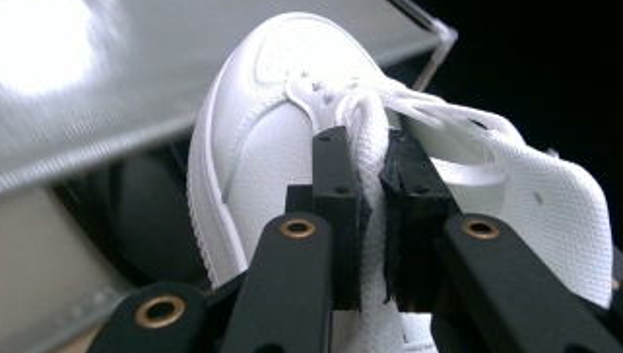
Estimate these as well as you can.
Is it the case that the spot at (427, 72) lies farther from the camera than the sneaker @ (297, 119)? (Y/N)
Y
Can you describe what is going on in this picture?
A black gripper reaches in from the bottom of the view and pinches part of a white lace-up shoe. Behind the shoe there is a shiny grey surface at the upper left, and the upper right of the background is very dark.
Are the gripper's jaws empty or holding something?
The jaws are holding a white strip of material on the shoe.
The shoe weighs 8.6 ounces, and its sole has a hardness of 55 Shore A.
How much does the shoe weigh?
8.6 ounces
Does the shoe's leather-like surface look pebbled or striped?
Pebbled
